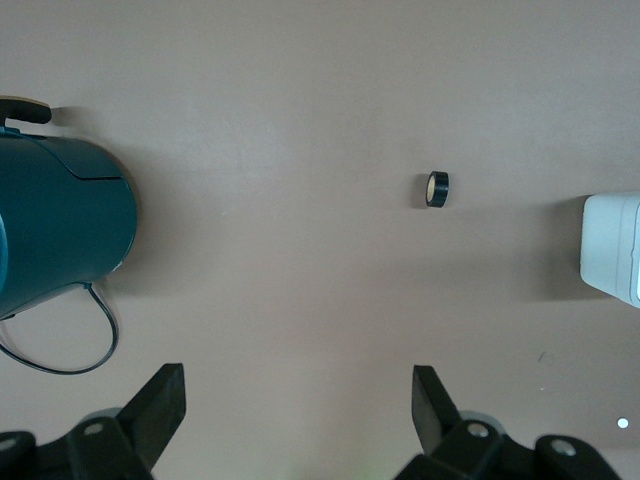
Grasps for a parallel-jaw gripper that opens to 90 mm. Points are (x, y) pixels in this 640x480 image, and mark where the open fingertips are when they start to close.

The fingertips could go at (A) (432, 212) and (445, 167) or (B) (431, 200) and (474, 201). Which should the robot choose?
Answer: A

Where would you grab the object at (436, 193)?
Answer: [[432, 218], [437, 159]]

